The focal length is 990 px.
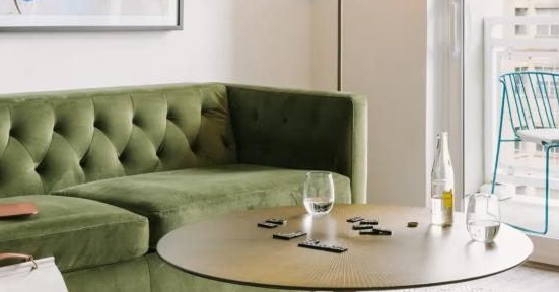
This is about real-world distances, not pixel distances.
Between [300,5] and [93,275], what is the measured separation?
2.15 metres

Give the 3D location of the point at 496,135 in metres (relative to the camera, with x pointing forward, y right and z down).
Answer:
(4.24, 0.94, -0.05)

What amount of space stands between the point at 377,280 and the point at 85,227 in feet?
3.47

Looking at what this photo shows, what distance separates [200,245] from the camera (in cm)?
233

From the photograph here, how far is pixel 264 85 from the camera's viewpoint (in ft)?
14.2

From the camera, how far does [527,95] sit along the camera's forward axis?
409 centimetres

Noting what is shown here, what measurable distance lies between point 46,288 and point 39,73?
1.31 metres

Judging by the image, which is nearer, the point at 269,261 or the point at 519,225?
the point at 269,261

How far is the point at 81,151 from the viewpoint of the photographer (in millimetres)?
3515

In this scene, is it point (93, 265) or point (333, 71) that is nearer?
point (93, 265)

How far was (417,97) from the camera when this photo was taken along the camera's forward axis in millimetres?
4291

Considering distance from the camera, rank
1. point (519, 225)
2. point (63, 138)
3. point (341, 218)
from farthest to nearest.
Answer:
point (519, 225), point (63, 138), point (341, 218)

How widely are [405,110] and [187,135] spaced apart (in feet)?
3.42

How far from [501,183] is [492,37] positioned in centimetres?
63

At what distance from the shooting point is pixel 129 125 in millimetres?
3664

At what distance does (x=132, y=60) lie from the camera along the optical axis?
400cm

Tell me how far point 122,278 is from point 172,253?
0.68 meters

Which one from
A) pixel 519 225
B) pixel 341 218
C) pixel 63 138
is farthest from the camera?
pixel 519 225

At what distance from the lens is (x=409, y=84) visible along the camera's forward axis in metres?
4.32

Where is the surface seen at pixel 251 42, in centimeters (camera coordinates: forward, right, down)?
(444, -13, -46)

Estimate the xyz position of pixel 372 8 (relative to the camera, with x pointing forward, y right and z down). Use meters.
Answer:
(4.43, 0.42, -0.62)

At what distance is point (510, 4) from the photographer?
4105 mm

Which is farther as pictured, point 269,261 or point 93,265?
point 93,265
